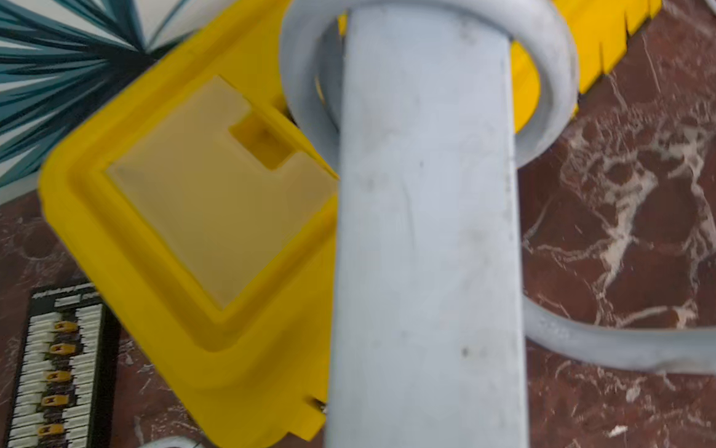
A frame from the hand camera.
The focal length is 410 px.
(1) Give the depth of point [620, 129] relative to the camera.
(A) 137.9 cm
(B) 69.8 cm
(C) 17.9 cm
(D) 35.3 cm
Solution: D
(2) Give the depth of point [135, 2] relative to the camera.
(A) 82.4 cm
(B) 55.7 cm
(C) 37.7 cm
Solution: C
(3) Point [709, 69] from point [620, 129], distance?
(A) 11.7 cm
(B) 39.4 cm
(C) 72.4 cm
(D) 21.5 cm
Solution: A
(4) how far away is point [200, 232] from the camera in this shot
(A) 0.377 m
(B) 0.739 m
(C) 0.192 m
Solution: C
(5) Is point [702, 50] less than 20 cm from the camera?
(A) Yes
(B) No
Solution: B
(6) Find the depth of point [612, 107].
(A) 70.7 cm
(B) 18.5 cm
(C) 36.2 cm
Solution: C
